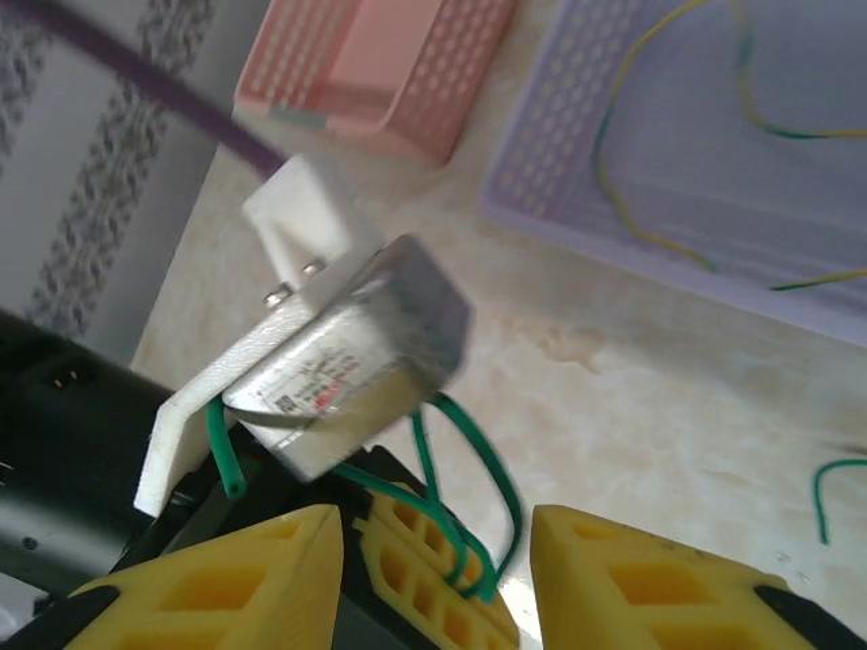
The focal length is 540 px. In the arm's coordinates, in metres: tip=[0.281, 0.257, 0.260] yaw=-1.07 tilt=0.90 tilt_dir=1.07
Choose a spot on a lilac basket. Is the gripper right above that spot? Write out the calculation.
Lilac basket: at (772, 209)
Going straight down, the gripper lands at: (688, 495)
Offset right in the picture ≈ 0.064 m
Offset up in the picture ≈ 0.153 m
Picture right, in the arm's axes = (cos(yaw), sin(yaw)) = (cos(-1.07), sin(-1.07)) = (0.480, -0.877)
Picture up, in the arm's axes = (-sin(yaw), cos(yaw)) = (0.877, 0.480)
Move = offset right × picture right + offset up × picture up = 0.064 × (0.480, -0.877) + 0.153 × (0.877, 0.480) = (0.165, 0.017) m
Goal = tip + move = (0.281, 0.257) + (0.165, 0.017) = (0.446, 0.274) m
Length of the move = √(0.165² + 0.017²) = 0.166 m
Lined up (within 0.02 m)? 0.166 ≥ 0.02, so no
